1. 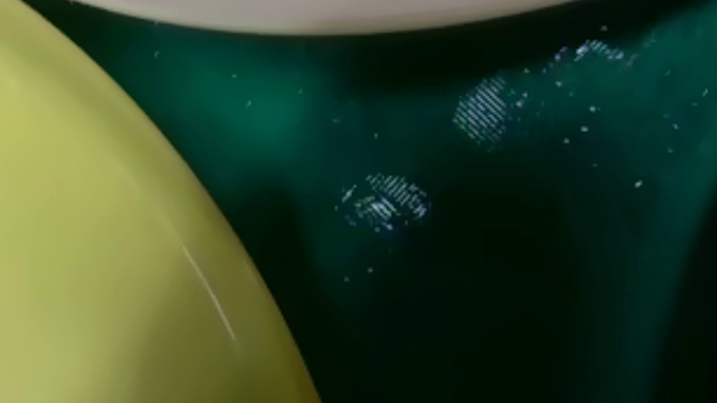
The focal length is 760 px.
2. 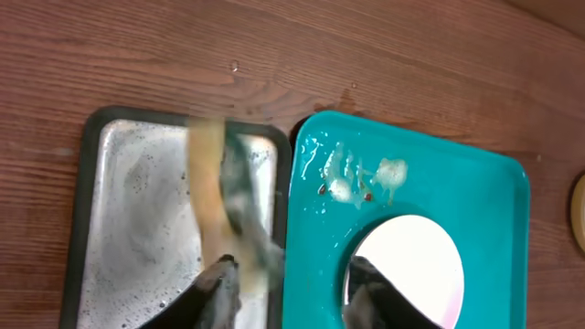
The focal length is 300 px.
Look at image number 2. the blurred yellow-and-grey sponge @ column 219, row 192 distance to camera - 305 mm
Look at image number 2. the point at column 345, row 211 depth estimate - 368 mm
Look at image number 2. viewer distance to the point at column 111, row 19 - 295 mm
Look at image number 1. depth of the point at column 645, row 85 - 91 mm
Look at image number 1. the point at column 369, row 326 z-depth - 97 mm
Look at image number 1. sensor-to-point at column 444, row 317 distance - 95 mm
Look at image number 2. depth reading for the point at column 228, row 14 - 337 mm
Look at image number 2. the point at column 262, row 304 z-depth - 311 mm
